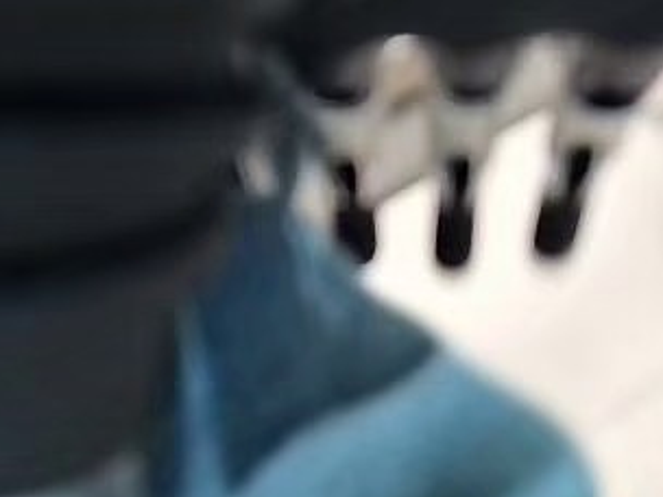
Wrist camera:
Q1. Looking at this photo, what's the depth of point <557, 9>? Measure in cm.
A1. 8.5

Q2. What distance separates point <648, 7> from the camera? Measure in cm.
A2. 8.5

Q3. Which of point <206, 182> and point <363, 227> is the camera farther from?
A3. point <363, 227>

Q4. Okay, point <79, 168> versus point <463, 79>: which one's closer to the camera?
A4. point <79, 168>

